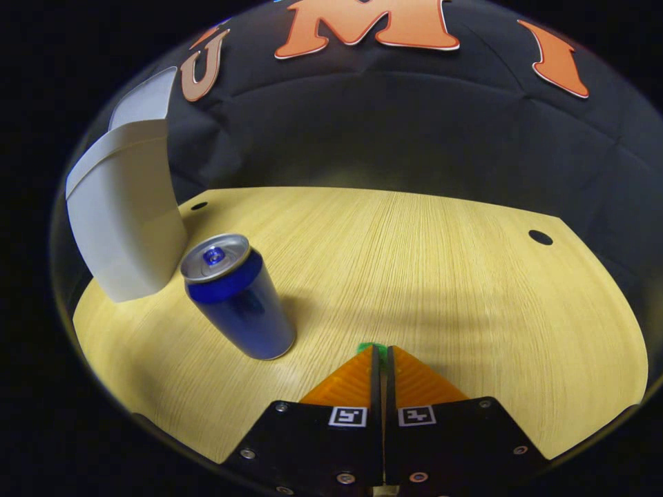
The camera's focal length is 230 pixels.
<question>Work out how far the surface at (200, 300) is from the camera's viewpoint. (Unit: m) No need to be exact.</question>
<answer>around 0.12 m</answer>
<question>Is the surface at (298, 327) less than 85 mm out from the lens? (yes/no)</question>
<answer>no</answer>
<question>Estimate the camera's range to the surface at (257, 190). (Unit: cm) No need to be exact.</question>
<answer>around 56 cm</answer>
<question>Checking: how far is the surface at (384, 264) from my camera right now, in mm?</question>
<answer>around 269 mm</answer>
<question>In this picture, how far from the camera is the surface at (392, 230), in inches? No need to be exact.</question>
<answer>around 13 in</answer>
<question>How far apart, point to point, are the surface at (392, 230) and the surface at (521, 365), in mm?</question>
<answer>around 278 mm</answer>
